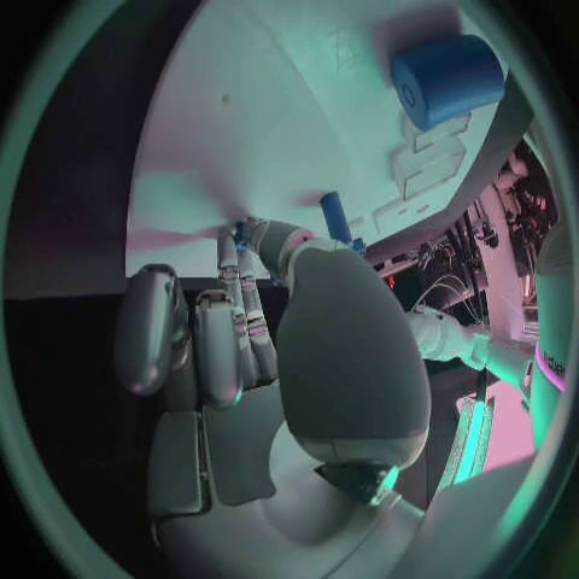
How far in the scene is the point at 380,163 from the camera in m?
0.11

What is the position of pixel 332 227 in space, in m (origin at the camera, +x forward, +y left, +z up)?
(0.118, -0.035, 0.037)

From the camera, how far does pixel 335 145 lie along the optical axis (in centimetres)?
9.1

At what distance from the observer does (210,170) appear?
0.08 meters

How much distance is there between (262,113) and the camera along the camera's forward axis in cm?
6.2

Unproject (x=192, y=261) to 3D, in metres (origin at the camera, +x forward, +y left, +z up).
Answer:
(0.173, 0.111, 0.026)

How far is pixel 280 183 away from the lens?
109mm

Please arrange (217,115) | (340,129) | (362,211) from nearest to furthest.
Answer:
(217,115), (340,129), (362,211)

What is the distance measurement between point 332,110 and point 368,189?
9.8 cm

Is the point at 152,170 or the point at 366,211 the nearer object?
the point at 152,170

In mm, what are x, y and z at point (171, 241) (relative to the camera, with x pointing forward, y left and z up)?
(124, 103, 34)

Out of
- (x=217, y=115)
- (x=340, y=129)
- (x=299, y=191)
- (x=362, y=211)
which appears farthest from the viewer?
(x=362, y=211)

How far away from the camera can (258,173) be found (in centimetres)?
9.4

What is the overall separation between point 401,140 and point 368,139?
33 mm

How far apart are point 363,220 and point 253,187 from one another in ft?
0.54

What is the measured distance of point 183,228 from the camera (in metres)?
0.12

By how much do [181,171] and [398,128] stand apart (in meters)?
0.15

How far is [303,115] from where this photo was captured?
6.7 centimetres

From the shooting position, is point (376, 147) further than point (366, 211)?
No

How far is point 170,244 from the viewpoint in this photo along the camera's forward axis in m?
0.13

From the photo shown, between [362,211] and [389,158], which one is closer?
[389,158]

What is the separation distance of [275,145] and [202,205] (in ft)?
0.20
